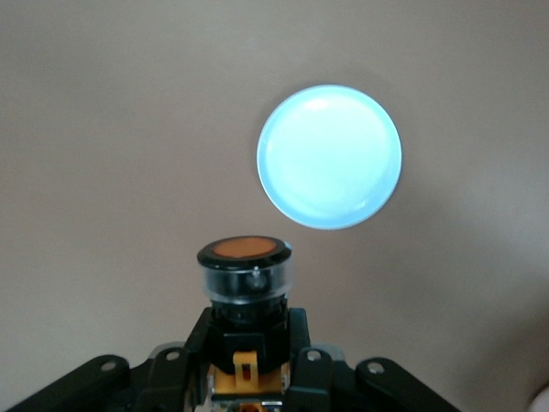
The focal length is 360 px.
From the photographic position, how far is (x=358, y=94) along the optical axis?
17.40 inches

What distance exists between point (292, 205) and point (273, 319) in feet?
1.208

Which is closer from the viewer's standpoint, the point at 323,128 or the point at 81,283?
the point at 323,128

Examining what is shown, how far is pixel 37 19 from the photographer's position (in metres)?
0.489

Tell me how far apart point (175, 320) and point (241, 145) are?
0.307m

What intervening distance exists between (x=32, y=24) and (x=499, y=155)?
25.79 inches

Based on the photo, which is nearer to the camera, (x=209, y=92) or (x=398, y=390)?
(x=398, y=390)

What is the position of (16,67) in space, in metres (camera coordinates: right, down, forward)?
(-0.374, -0.200, 0.510)

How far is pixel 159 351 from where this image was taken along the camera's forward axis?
0.124 meters

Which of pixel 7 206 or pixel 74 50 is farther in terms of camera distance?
pixel 7 206

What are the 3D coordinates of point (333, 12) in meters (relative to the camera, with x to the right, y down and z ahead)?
(0.073, -0.240, 0.437)

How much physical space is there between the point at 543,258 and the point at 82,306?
2.322ft

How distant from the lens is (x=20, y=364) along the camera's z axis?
64.7cm

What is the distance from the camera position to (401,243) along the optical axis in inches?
19.57

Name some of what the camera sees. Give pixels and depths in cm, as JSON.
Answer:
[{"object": "orange switch", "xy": [245, 293], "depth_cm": 12.3}]

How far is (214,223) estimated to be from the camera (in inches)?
20.78

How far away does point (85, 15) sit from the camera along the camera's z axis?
478 millimetres

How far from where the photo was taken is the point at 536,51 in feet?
1.370
